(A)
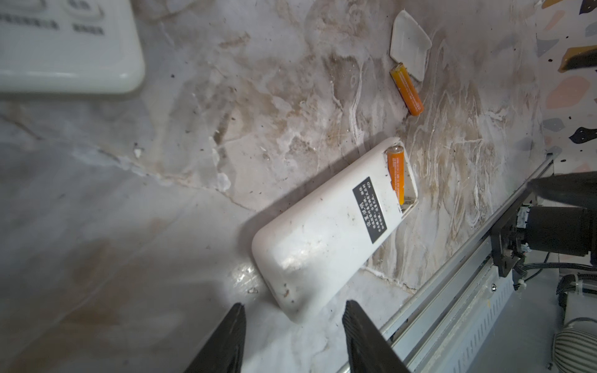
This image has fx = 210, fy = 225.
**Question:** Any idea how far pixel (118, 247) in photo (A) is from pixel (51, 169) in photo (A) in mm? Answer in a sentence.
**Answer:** A string stretched from pixel (118, 247) in photo (A) to pixel (51, 169) in photo (A) would measure 33 millimetres.

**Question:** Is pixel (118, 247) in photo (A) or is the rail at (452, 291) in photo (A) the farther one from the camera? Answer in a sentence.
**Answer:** Of the two, pixel (118, 247) in photo (A) and the rail at (452, 291) in photo (A), the farther is the rail at (452, 291) in photo (A).

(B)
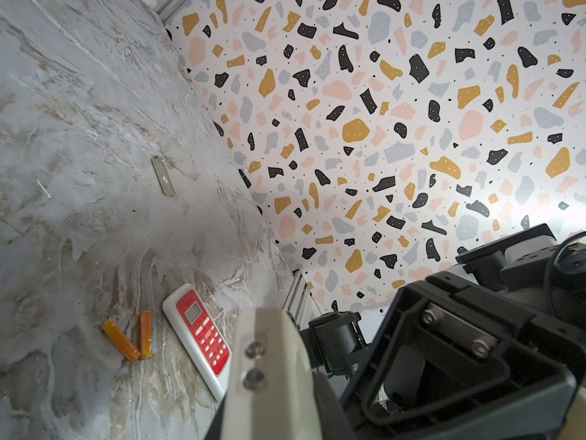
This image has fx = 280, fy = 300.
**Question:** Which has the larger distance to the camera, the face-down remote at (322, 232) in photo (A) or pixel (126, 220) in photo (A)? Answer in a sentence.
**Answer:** Of the face-down remote at (322, 232) in photo (A) and pixel (126, 220) in photo (A), the one with the larger depth is the face-down remote at (322, 232) in photo (A).

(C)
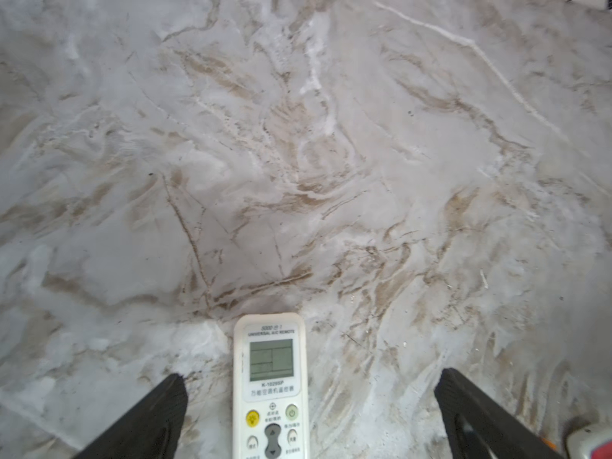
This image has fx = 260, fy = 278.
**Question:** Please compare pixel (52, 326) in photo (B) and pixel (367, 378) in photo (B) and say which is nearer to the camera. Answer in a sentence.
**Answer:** Of pixel (52, 326) in photo (B) and pixel (367, 378) in photo (B), the one in front from the camera's view is pixel (367, 378) in photo (B).

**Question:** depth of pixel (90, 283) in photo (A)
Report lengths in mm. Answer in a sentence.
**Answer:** The z-distance from the camera to pixel (90, 283) in photo (A) is 79 millimetres.

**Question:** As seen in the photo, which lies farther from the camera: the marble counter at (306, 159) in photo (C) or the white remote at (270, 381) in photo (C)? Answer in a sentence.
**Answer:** Between the marble counter at (306, 159) in photo (C) and the white remote at (270, 381) in photo (C), the more distant from the lens is the marble counter.

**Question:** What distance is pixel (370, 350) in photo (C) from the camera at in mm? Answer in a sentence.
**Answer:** Relative to the camera, pixel (370, 350) in photo (C) sits at a depth of 210 millimetres.

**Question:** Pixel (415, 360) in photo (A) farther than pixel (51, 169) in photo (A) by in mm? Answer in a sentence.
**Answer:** From the camera, pixel (415, 360) in photo (A) is more distant than pixel (51, 169) in photo (A) by 117 millimetres.

